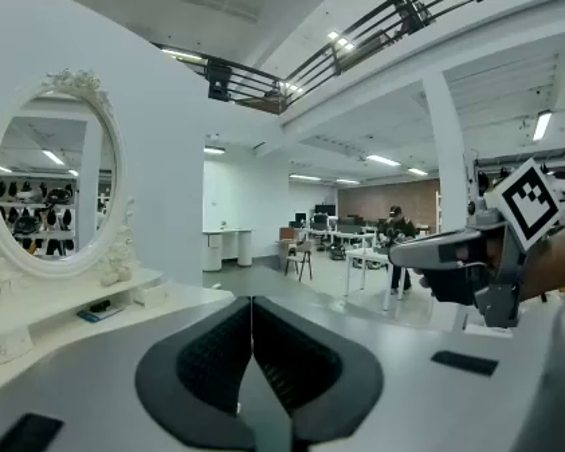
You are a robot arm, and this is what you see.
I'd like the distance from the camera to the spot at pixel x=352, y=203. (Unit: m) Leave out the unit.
6.03
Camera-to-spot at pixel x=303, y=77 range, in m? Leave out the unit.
3.20
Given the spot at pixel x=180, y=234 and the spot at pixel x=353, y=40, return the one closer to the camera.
spot at pixel x=180, y=234
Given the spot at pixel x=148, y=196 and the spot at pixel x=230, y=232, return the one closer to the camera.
spot at pixel x=148, y=196
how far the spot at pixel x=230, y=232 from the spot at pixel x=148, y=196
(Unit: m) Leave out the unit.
3.21
